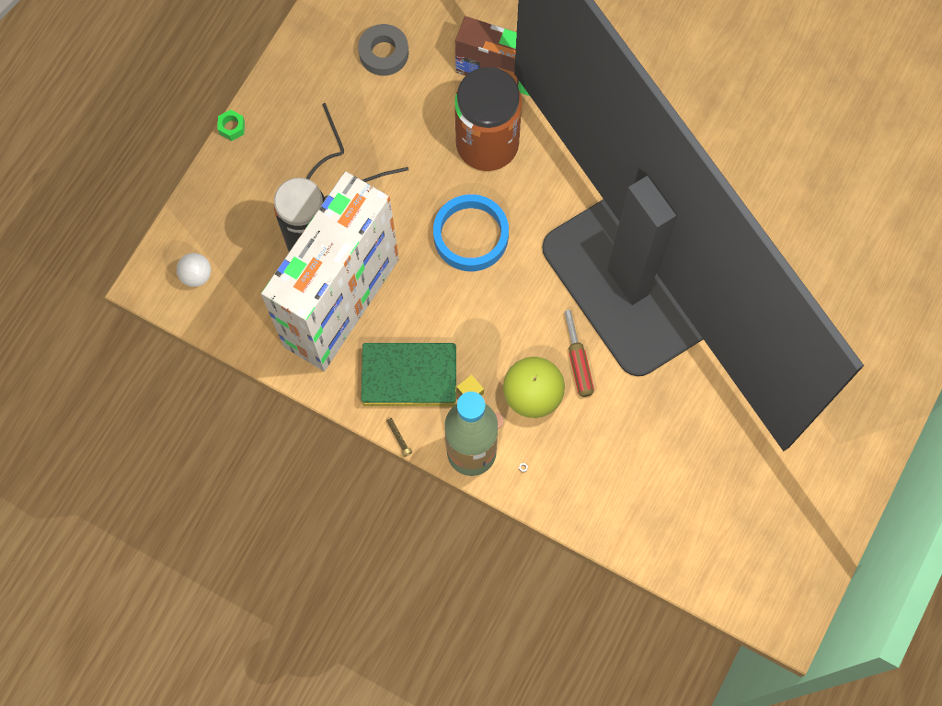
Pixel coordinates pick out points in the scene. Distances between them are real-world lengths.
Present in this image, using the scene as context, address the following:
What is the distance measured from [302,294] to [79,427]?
42.48 inches

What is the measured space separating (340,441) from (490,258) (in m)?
0.81

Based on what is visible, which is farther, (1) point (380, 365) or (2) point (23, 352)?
(2) point (23, 352)

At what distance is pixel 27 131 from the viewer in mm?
2761

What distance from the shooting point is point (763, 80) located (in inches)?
77.44

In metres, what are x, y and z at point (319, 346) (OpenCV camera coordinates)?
(-0.178, -0.008, 1.769)

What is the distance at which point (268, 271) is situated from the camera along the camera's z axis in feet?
6.22

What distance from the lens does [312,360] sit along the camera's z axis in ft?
6.04

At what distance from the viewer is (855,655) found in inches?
60.23

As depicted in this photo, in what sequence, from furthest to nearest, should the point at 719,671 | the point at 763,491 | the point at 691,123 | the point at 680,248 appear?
the point at 719,671 → the point at 691,123 → the point at 763,491 → the point at 680,248

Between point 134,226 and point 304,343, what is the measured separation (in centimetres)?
104.3

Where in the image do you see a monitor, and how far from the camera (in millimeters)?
(670, 231), 1658 millimeters

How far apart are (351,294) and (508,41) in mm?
386

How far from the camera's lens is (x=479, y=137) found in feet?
6.00

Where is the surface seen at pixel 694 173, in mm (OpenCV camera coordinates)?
(222, -179, 1502)

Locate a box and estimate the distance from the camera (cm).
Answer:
(333, 271), 167.1 cm

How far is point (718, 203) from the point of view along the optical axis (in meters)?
1.49

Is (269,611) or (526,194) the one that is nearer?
(526,194)

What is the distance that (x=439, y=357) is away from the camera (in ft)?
6.03
